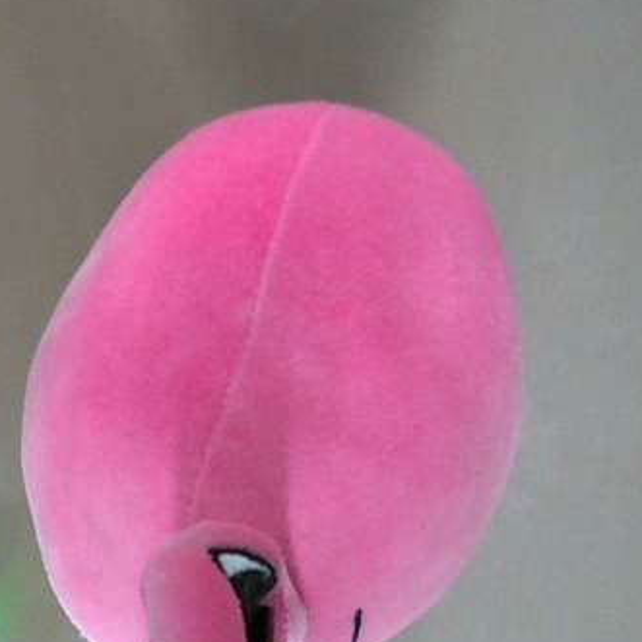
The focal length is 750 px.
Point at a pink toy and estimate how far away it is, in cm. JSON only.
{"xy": [278, 371], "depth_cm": 16.2}
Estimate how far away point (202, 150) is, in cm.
18.6
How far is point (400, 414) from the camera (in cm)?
16.8
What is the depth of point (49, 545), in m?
0.176
